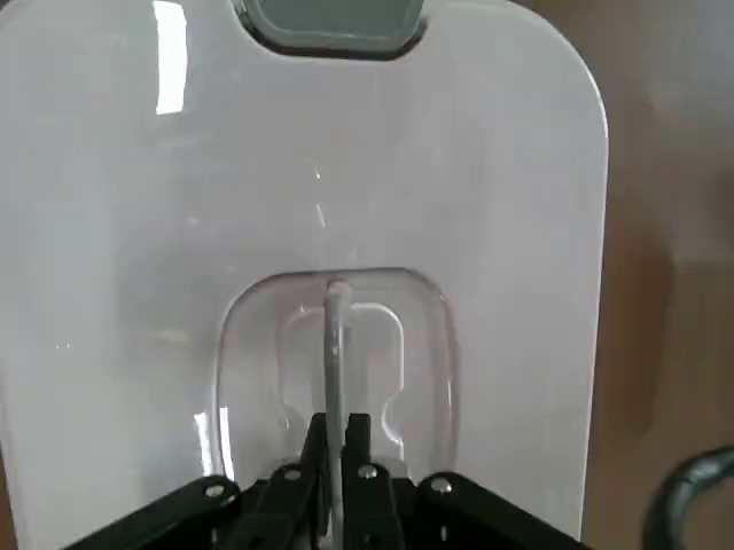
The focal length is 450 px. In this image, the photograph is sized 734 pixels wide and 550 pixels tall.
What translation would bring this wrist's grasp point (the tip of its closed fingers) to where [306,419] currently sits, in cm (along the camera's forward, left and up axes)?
(1.7, 1.5, -0.1)

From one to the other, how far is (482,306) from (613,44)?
29.8 cm

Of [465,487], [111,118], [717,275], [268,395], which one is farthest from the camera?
[717,275]

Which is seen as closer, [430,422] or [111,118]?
[111,118]

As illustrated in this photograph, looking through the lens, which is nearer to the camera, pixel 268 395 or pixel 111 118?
pixel 111 118

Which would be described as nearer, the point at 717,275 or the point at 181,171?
the point at 181,171

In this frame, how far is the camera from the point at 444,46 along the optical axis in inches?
6.18

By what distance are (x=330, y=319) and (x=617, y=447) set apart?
40.0 centimetres

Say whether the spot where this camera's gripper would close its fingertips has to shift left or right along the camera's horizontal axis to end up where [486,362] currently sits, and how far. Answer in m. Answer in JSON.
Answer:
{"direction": "right", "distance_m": 0.056}

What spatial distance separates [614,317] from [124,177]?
400 millimetres

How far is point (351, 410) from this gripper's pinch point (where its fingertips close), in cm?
1.7

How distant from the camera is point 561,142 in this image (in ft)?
0.568

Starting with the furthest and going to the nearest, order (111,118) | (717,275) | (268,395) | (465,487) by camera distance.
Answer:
(717,275) → (268,395) → (111,118) → (465,487)

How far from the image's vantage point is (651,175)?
37.8cm

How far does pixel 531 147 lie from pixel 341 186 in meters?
0.076

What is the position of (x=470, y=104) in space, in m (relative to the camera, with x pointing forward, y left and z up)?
(0.163, -0.038, 0.064)

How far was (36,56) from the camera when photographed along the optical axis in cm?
13.1

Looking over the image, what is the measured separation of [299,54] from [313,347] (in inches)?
4.07

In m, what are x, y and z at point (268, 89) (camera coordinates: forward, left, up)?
(0.146, 0.033, 0.062)

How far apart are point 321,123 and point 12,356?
125mm

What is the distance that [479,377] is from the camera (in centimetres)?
17.9

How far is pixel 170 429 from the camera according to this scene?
0.159m

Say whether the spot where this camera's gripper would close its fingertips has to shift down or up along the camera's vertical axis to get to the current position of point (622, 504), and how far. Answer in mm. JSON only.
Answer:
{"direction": "down", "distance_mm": 175}

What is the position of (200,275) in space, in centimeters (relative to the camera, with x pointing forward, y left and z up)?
(15.4, 5.8, 0.0)

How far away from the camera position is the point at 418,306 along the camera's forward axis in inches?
6.86

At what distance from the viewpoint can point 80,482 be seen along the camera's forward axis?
152 mm

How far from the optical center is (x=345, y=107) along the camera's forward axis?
15.3 centimetres
